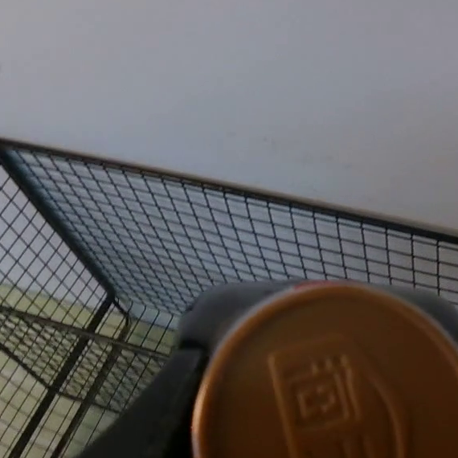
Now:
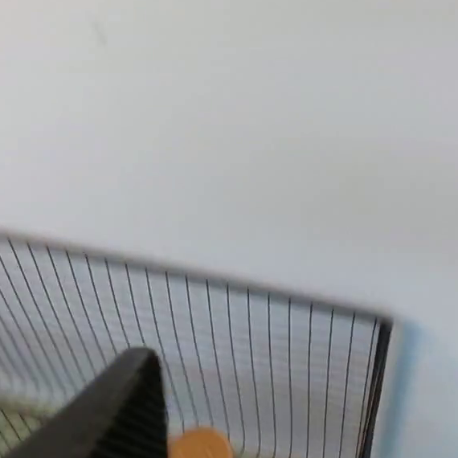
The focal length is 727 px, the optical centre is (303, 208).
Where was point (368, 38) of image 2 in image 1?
out of view
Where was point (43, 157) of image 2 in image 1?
[177, 82]
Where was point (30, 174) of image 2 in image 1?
[165, 104]
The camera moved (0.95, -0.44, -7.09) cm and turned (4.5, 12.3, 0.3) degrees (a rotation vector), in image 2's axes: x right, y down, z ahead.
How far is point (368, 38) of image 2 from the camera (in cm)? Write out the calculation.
Same point in image 1: out of view, so can't triangulate
Depth by eye ≈ 28.0 cm
